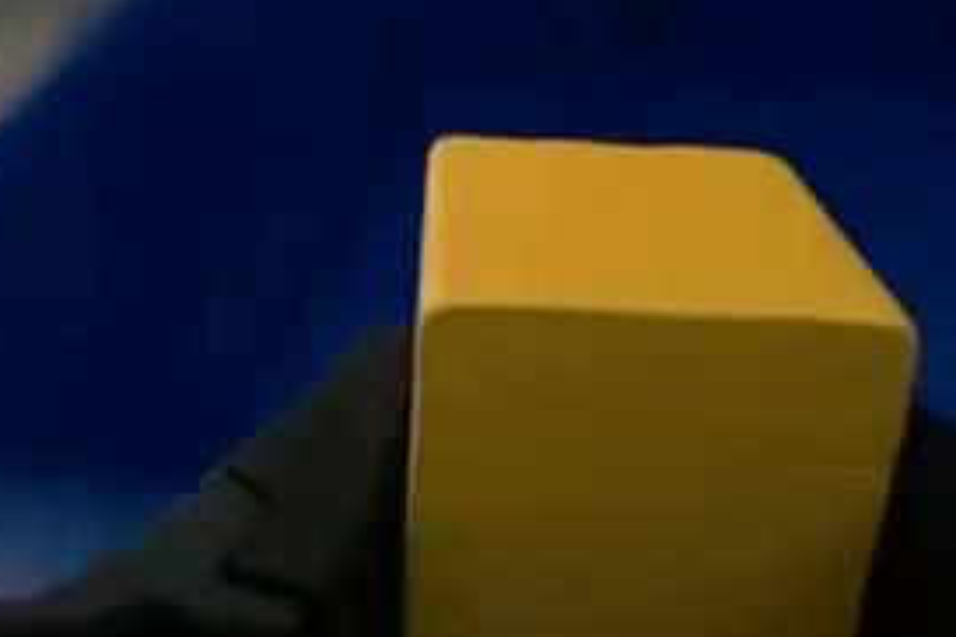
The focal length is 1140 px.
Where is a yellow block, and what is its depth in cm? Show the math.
Location: (663, 327)
Edge pixels: (416, 414), (899, 438)
Span in the image = √((899 − 416)² + (438 − 414)²) = 484 px
True span ≈ 3.0 cm
Distance = focal length × true span ÷ span in the image = 1140 × 3.0 ÷ 484 = 7.1 cm
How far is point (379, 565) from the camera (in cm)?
7.3
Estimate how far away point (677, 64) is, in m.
0.597
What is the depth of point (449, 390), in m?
0.070
